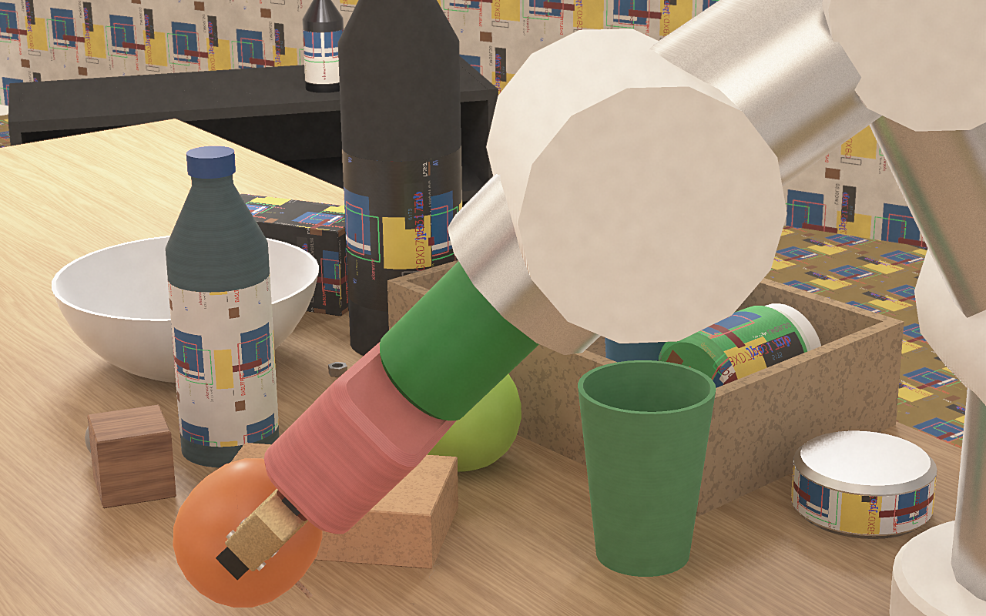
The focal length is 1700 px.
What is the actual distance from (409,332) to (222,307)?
32.9cm

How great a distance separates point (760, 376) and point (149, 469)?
38.1 centimetres

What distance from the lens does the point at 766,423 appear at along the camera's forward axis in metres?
1.057

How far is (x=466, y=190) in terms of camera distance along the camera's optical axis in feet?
9.394

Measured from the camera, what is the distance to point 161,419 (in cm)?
106.7

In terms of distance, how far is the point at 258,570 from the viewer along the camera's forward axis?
2.528 feet

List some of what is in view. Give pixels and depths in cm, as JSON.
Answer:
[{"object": "bottle", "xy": [220, 316], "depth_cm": 106.9}, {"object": "block", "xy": [132, 456], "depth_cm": 104.6}]

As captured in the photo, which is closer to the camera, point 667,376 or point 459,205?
point 667,376

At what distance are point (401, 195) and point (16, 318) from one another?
358 millimetres

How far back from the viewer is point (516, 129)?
0.720m

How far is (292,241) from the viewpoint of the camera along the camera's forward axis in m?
1.359

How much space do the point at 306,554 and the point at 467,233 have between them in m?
0.190

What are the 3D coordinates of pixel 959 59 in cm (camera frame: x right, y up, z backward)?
(19.9, 10.6, -72.8)

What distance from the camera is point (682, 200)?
68.3 centimetres

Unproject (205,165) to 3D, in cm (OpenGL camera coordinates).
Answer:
(-17.8, 8.8, -105.2)

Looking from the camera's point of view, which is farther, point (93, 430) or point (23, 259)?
point (23, 259)

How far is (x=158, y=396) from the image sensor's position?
3.987ft

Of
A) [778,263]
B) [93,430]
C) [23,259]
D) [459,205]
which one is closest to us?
[93,430]
